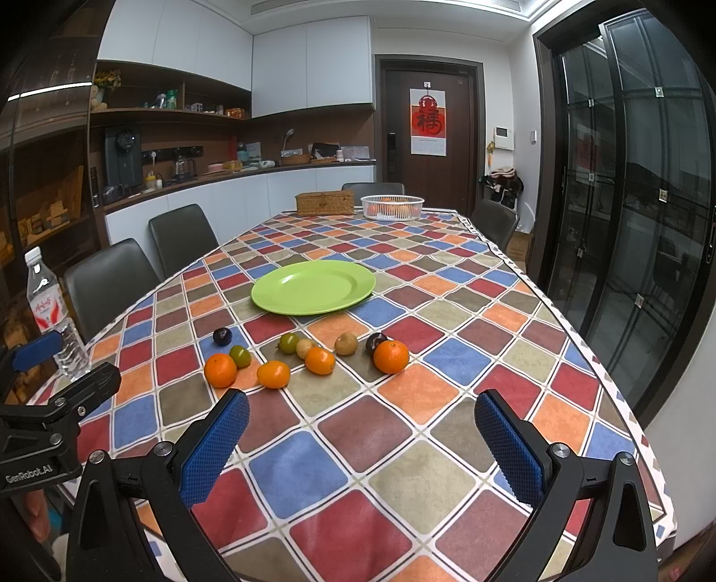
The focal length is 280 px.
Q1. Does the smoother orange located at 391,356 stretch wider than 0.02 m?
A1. yes

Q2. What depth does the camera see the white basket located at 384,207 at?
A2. 0.97 m

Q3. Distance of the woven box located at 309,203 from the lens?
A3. 1.12 m

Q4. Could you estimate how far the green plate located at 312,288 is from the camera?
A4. 0.49 m

